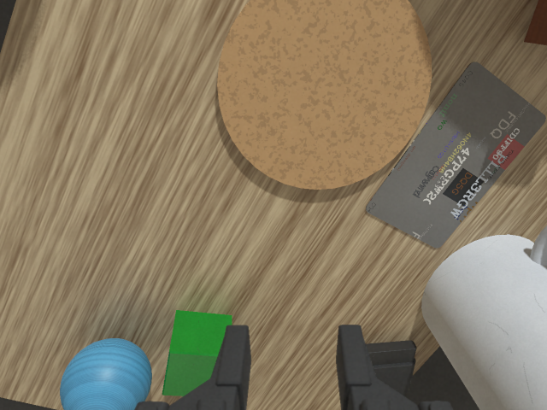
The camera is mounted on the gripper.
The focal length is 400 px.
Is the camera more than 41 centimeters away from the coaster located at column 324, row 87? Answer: No.
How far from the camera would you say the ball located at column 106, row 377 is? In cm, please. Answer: Approximately 19.2 centimeters.
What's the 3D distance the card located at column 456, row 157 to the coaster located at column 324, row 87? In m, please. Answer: Approximately 0.079 meters.
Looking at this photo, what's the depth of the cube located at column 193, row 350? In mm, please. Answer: Approximately 197 millimeters.
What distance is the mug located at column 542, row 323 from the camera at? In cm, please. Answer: Approximately 16.6 centimeters.
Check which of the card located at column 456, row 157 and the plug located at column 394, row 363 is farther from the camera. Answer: The plug.
